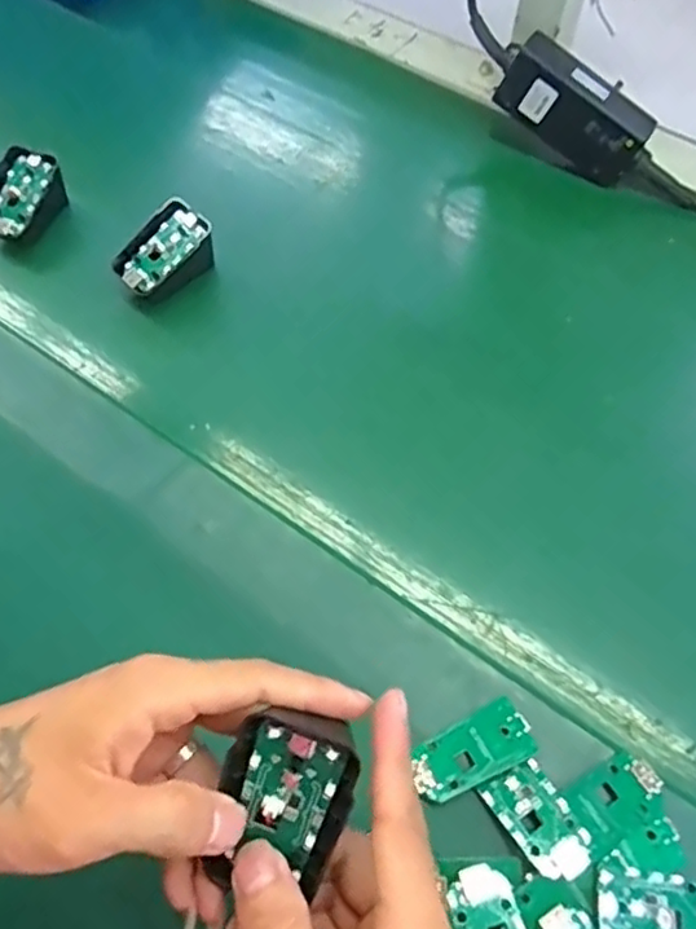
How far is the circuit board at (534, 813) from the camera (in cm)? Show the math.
Edge pixels: (504, 773), (580, 875)
Physical span ≈ 6.1 cm
Span in pixels = √((580 - 504)² + (875 - 773)²) = 127 px
Focal length ≈ 720 px
Distance from the camera = focal length · physical span / span in pixels = 720 · 6.1 / 127 = 34.6 cm
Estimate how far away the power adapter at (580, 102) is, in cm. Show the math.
Edge pixels: (510, 64), (635, 161)
Physical span ≈ 12.0 cm
Span in pixels = √((635 - 510)² + (161 - 64)²) = 158 px
Distance from the camera = focal length · physical span / span in pixels = 720 · 12.0 / 158 = 54.7 cm
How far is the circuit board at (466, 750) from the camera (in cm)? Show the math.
Edge pixels: (415, 785), (527, 721)
Physical span ≈ 6.5 cm
Span in pixels = √((527 - 415)² + (785 - 721)²) = 129 px
Distance from the camera = focal length · physical span / span in pixels = 720 · 6.5 / 129 = 36.3 cm
